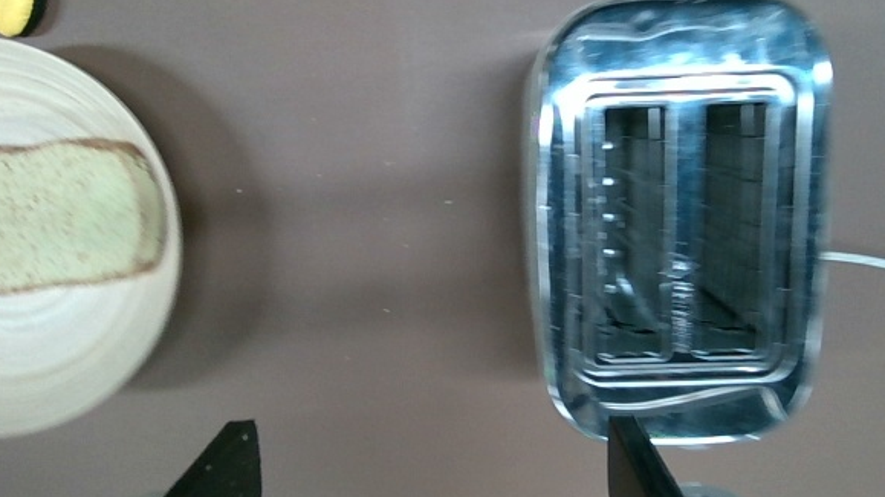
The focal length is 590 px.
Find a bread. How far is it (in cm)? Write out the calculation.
Position in the image: (74, 207)
Endpoints: (64, 141), (82, 284)
Size in pixels = √((82 − 64)² + (284 − 141)²) = 144 px
Real size ≈ 12.3 cm
Distance from the camera = focal length × real size / size in pixels = 590 × 12.3 / 144 = 50.4 cm
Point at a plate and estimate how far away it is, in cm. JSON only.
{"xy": [60, 347], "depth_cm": 52.1}
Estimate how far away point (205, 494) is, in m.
0.120
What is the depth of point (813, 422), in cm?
51.5
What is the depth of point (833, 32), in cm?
46.3
